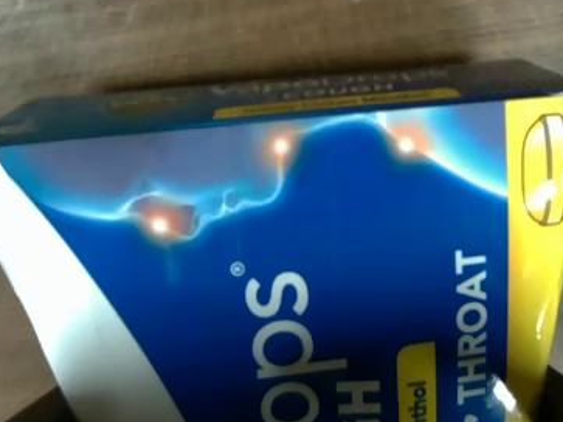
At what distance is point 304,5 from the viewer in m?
0.083

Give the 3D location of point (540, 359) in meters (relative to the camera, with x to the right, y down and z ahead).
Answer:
(0.037, 0.021, 0.070)

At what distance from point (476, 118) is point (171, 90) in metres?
0.053

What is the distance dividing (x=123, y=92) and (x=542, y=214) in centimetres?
7.2

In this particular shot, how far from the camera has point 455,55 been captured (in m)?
0.087

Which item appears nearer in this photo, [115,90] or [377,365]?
[377,365]

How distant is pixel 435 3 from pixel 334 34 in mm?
18

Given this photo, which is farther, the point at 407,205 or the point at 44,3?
the point at 44,3

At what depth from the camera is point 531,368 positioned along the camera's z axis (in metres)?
0.070

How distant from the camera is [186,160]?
0.060m

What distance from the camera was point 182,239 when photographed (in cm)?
6.2

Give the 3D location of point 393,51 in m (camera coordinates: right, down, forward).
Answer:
(0.020, -0.028, 0.087)

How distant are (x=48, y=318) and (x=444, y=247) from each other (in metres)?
0.052

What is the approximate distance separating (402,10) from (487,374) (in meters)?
0.060

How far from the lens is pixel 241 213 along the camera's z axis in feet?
0.201

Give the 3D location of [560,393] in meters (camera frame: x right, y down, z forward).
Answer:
(0.040, 0.026, 0.070)

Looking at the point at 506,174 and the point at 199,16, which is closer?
the point at 506,174

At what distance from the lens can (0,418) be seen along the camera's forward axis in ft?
0.437

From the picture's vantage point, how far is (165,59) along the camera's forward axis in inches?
3.50

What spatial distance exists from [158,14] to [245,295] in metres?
0.051

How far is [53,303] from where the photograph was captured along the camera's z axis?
0.068 m
